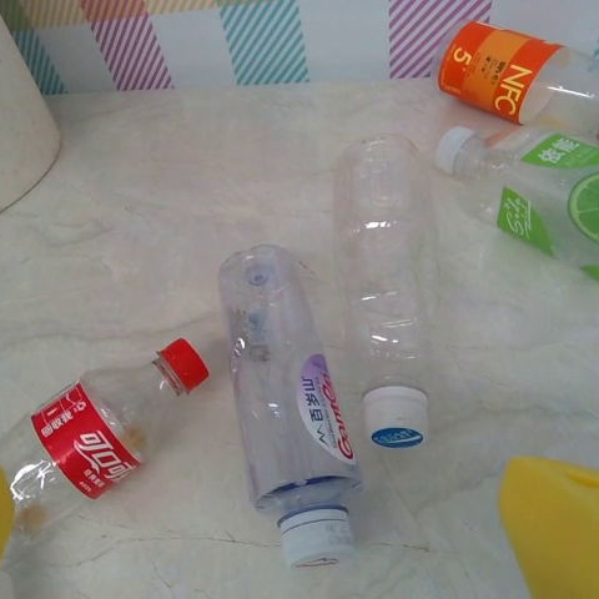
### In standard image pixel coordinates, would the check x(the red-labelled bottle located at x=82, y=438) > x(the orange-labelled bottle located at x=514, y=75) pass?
no

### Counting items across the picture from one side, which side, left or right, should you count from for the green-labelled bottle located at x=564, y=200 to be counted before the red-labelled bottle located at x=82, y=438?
right

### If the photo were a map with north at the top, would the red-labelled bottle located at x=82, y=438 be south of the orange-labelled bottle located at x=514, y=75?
yes

